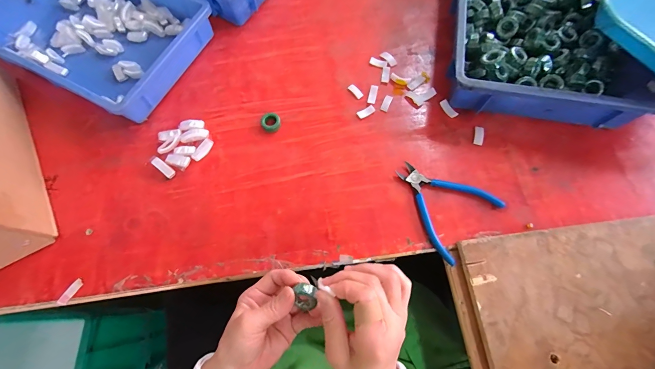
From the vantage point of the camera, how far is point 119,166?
1.562 ft

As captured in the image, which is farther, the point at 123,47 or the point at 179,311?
the point at 179,311

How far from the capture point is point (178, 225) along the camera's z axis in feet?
1.44

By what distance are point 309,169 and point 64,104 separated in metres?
0.45

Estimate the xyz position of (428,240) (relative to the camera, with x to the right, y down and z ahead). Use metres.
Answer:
(0.141, 0.078, 0.425)

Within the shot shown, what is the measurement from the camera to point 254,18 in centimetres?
58.4

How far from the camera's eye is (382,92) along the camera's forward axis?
51.1 centimetres

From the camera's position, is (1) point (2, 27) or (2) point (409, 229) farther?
(1) point (2, 27)

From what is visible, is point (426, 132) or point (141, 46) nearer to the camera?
point (426, 132)

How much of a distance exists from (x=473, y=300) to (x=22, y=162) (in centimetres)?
66.4

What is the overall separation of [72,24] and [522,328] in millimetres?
875

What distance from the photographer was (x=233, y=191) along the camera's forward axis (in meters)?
0.46

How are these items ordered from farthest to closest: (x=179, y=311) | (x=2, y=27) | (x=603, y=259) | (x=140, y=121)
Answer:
(x=179, y=311)
(x=2, y=27)
(x=140, y=121)
(x=603, y=259)

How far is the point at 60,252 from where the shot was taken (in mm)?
436

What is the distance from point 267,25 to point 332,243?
0.43 metres

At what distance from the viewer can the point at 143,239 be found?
43.9 centimetres

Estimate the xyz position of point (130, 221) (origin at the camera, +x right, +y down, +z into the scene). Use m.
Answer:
(-0.291, 0.055, 0.449)

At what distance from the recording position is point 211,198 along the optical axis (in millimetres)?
456

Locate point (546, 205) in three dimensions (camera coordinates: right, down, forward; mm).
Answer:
(318, 31, 442)

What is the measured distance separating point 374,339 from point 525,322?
0.787ft

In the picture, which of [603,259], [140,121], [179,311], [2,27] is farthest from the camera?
[179,311]

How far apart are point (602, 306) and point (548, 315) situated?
7.0 centimetres

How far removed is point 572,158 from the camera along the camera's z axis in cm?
47.2
